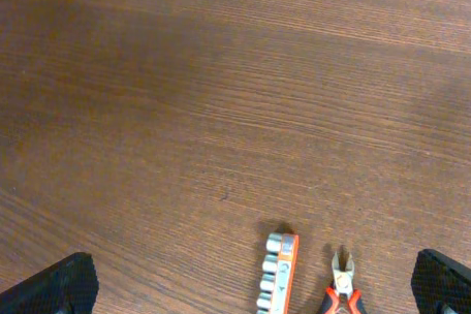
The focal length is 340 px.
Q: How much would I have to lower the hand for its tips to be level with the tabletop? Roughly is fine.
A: The drop is 183 millimeters.
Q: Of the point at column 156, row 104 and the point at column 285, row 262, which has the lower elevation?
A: It's the point at column 156, row 104.
